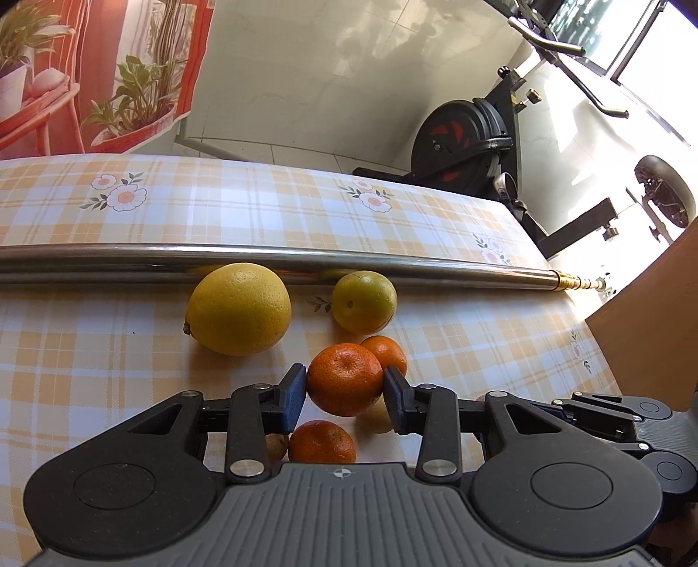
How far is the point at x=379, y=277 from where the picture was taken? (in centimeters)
23 centimeters
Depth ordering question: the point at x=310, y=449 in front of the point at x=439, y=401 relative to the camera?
no
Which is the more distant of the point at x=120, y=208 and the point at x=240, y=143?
the point at x=240, y=143
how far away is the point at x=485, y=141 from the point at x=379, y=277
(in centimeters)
99 centimeters
